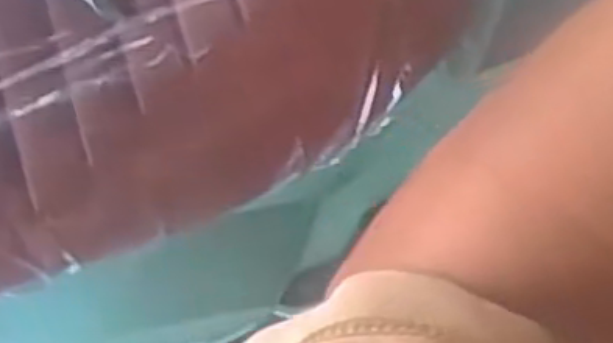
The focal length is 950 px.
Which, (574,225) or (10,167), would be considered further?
(10,167)

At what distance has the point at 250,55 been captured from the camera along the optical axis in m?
0.538

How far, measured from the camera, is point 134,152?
0.535 metres

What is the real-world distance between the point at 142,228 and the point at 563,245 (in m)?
0.375

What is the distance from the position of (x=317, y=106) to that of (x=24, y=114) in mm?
171

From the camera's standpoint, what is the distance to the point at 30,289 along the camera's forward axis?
555mm

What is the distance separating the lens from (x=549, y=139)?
0.218m

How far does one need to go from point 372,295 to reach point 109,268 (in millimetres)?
397

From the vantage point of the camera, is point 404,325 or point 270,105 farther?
point 270,105

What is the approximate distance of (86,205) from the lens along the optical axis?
0.531 metres

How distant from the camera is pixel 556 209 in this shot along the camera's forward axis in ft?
0.707

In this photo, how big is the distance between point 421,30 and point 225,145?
0.138m

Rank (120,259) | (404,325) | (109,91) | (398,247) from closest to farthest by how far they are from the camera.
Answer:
(404,325), (398,247), (109,91), (120,259)

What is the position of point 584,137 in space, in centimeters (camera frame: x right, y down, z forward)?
(6.3, -0.8, 21.6)

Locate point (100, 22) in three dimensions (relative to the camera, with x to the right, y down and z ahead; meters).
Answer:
(-0.113, -0.082, 0.522)

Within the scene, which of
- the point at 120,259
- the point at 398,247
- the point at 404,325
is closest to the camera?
the point at 404,325

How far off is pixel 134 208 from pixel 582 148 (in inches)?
14.48

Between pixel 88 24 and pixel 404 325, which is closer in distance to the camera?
pixel 404 325

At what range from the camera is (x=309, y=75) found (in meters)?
0.561

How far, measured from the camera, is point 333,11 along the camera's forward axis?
0.540 metres

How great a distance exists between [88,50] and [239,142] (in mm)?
106

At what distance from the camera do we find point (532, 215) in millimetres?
216

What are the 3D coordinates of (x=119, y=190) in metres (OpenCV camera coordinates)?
(-0.106, 0.011, 0.537)
